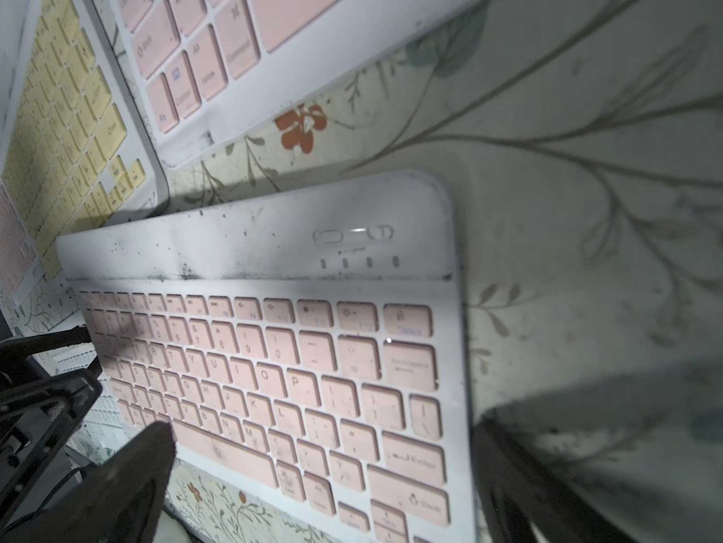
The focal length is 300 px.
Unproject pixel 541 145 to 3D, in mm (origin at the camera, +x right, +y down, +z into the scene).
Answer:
(38, -25, 71)

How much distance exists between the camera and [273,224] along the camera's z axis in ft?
0.329

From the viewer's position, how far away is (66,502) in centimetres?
5.7

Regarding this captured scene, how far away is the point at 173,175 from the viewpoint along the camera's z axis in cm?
13.1

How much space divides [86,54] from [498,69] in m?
0.185

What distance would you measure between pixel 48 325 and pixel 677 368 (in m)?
0.503

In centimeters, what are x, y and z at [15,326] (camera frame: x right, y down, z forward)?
(-56.1, 8.4, 42.5)

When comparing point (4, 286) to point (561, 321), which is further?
point (4, 286)

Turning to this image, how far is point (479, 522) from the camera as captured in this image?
0.102 m

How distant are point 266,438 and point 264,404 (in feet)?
0.068

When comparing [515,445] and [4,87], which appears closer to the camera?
[515,445]

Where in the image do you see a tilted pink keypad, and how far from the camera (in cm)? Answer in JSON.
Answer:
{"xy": [278, 377], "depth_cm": 11.7}

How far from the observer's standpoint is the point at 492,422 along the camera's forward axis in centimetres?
9.5

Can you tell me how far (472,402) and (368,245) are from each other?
0.177ft

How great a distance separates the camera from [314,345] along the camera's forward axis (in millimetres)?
105

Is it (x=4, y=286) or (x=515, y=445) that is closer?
(x=515, y=445)

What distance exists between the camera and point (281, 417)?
0.125 meters

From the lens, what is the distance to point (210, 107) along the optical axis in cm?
10.4
